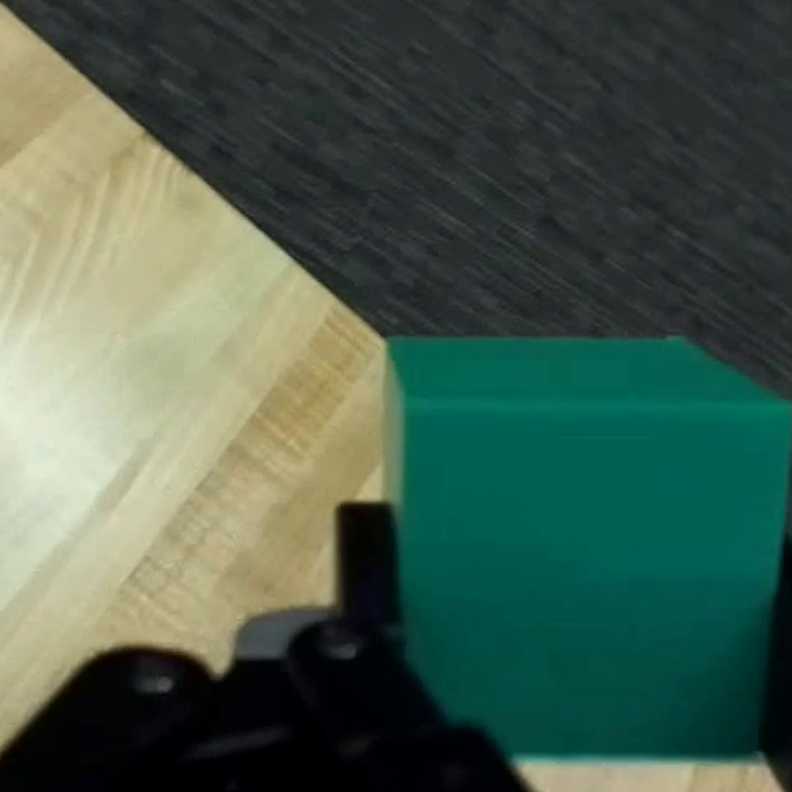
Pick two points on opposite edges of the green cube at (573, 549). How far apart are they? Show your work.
Real span ≈ 4.4 cm
Edges: (400, 549), (779, 549)
Apparent span = 779 − 400 = 379 px
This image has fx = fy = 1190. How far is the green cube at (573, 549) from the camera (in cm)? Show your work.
Depth = focal length × real span / apparent span = 1190 × 4.4 / 379 = 13.8 cm
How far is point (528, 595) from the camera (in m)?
0.14
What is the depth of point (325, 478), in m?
0.46
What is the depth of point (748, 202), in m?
2.13
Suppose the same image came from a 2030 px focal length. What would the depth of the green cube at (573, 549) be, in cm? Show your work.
Depth = focal length × real span / apparent span = 2030 × 4.4 / 379 = 23.6 cm
